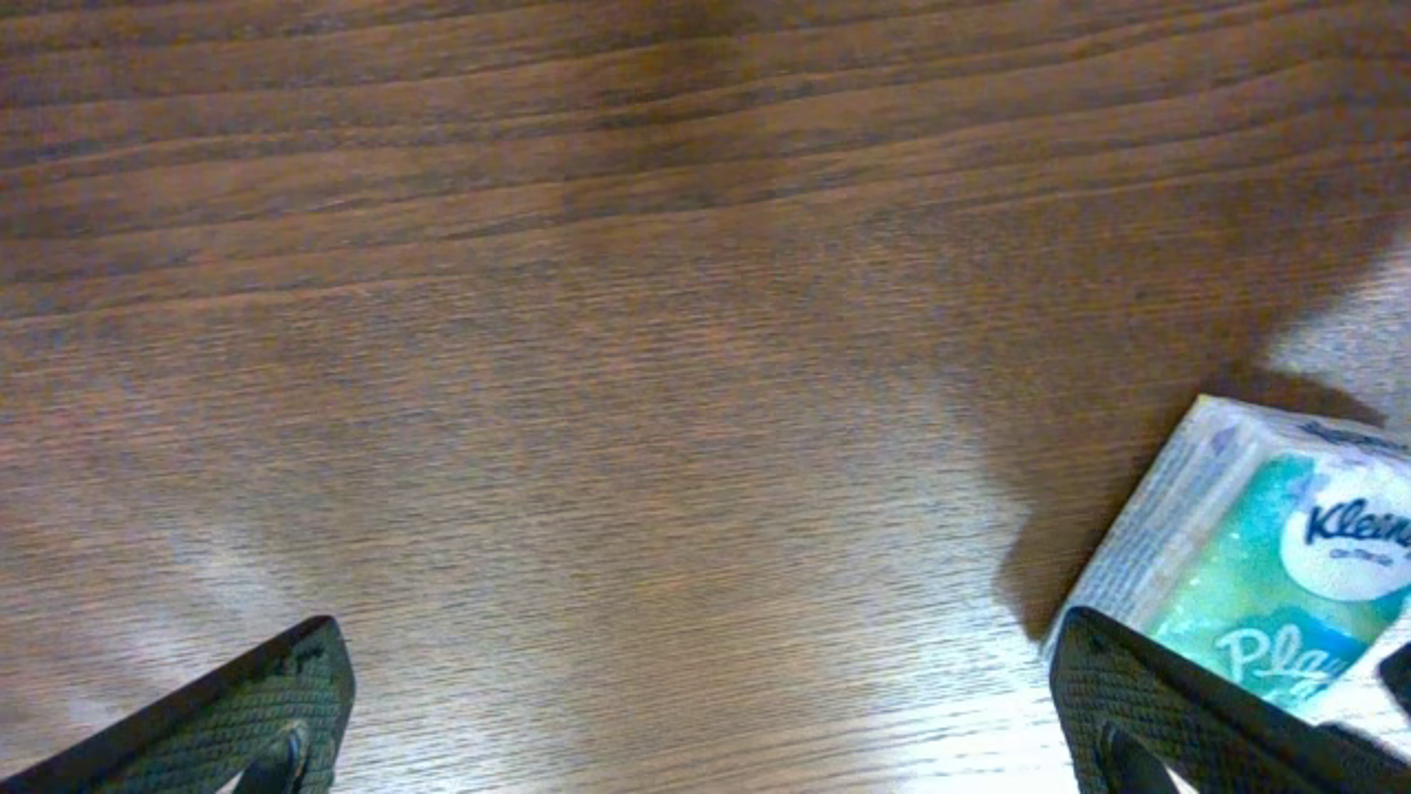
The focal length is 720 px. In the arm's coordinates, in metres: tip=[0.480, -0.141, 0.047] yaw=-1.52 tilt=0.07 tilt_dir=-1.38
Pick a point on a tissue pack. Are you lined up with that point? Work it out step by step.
Tissue pack: at (1251, 561)
Where the gripper would land: (683, 452)
Offset right in the image ≈ 0.104 m
Offset up in the image ≈ -0.011 m
Image right, in the arm's axes = (cos(yaw), sin(yaw)) = (cos(-1.52), sin(-1.52)) = (0.051, -0.999)
Image up, in the arm's axes = (-sin(yaw), cos(yaw)) = (0.999, 0.051)
Move = offset right × image right + offset up × image up = 0.104 × (0.051, -0.999) + (-0.011) × (0.999, 0.051) = (-0.006, -0.104) m
New position = tip + move = (0.480, -0.141) + (-0.006, -0.104) = (0.474, -0.245) m
Length of the move = √((-0.006)² + (-0.104)²) = 0.104 m
Lined up (within 0.02 m)? 0.104 ≥ 0.02, so no
